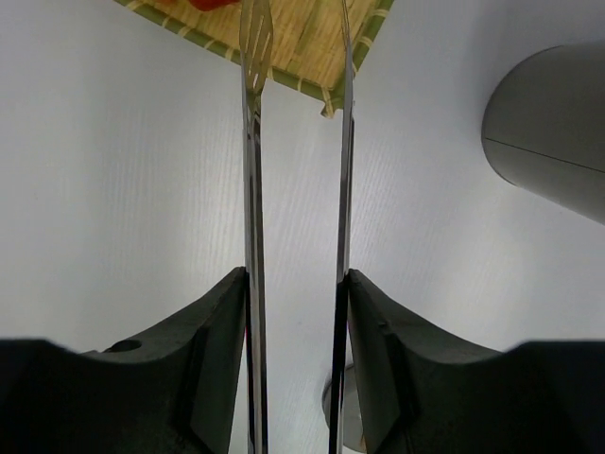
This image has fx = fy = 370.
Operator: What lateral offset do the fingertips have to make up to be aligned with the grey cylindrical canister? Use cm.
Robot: right 14.0
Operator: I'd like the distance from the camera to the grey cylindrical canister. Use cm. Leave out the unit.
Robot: 21.1
